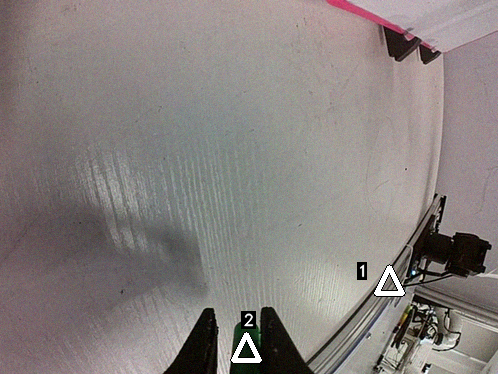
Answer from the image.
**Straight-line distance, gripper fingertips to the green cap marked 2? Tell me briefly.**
Around 1.4 cm to the green cap marked 2.

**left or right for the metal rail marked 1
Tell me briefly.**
My answer: right.

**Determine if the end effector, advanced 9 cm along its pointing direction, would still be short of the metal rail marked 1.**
yes

